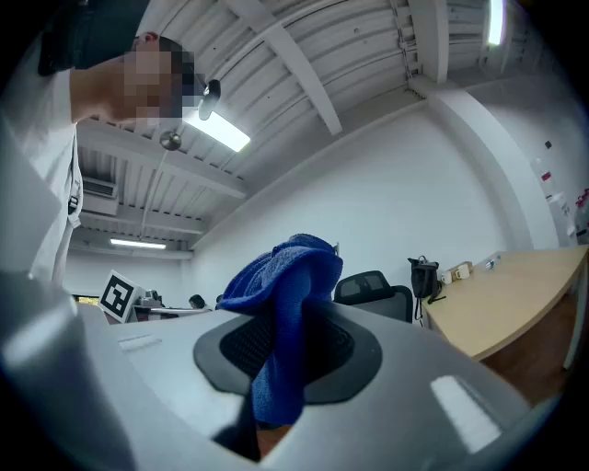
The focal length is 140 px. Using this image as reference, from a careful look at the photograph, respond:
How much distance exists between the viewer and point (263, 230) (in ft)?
6.180

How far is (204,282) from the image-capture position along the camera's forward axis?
2.699m

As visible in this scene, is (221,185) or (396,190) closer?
(396,190)

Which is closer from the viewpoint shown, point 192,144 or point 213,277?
point 192,144

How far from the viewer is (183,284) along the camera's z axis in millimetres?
3087

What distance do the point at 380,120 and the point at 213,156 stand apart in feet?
6.477

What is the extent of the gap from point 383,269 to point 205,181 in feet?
7.034

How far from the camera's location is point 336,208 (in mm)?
1355

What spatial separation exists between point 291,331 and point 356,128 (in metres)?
1.768

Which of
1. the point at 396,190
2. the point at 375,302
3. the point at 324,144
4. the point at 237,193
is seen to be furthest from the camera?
the point at 237,193

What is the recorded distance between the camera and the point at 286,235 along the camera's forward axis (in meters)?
1.665

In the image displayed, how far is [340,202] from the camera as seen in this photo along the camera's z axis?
4.376 feet

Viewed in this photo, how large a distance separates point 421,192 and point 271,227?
5.537 feet

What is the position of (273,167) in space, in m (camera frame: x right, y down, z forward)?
(-0.306, -0.885, 1.769)

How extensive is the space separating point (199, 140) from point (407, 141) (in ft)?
7.145

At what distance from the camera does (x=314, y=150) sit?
1.462 m

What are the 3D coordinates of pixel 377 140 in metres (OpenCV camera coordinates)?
(0.844, -0.967, 1.168)

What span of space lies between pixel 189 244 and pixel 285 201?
3.170m

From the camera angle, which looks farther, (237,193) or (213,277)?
(213,277)

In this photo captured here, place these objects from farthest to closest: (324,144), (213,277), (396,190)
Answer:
1. (213,277)
2. (324,144)
3. (396,190)

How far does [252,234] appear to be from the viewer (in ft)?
6.541

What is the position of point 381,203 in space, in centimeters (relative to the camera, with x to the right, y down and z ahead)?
(76.3, -26.5, 112.5)

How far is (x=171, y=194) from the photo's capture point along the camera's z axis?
68.80 inches
